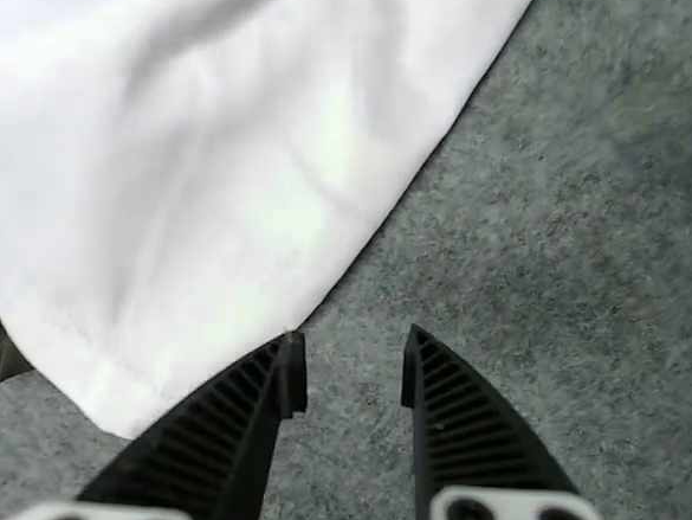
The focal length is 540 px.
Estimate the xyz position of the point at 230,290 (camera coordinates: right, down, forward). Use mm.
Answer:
(-38, 10, 173)

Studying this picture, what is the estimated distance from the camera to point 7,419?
0.637ft

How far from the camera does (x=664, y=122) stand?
0.576 feet

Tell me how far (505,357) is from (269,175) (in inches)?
4.04

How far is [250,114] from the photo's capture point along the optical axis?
0.539ft

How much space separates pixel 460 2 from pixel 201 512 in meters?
0.152

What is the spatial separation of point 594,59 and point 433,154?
56mm

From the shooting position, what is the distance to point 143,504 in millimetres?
79

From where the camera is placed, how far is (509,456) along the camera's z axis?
3.46 inches

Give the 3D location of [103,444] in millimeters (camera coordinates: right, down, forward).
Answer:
(-90, 68, 196)

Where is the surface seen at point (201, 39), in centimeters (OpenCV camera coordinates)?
(-4.3, -6.5, 15.9)

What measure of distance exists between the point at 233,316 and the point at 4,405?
0.319 ft

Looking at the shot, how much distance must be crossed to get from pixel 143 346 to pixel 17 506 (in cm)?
9.3

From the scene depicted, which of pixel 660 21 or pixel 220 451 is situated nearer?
pixel 220 451

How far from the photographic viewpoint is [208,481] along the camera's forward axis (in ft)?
0.274

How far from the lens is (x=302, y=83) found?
163mm

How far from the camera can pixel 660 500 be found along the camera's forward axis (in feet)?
0.670

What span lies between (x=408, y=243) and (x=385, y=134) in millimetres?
37

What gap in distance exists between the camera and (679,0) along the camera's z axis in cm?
16.8

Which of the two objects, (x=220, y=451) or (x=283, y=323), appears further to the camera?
(x=283, y=323)

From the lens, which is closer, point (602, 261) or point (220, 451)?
point (220, 451)
